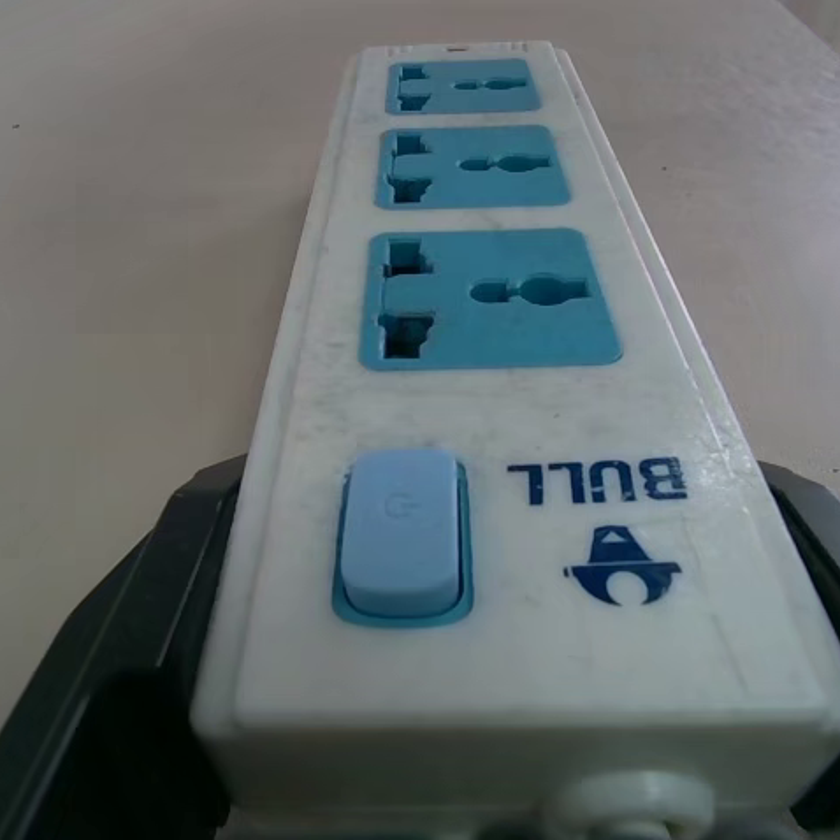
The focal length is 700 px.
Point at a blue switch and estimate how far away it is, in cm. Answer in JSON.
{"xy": [401, 536], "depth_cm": 6.5}
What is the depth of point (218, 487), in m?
0.081
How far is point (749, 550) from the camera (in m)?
0.065
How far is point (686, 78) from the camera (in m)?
0.245
